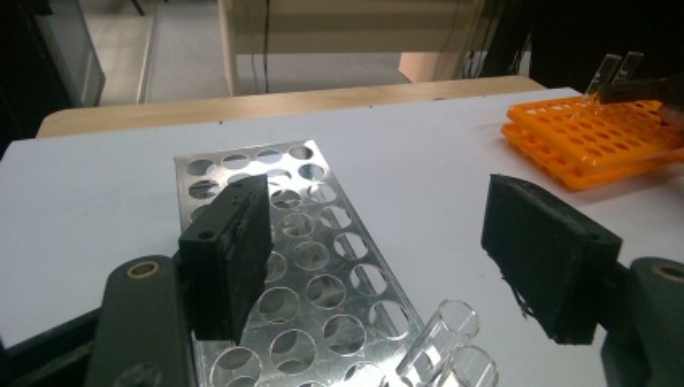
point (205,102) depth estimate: 48.8 cm
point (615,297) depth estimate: 6.6 cm
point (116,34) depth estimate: 240.9 cm
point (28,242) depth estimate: 26.2 cm
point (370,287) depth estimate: 17.6 cm
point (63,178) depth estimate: 31.8 cm
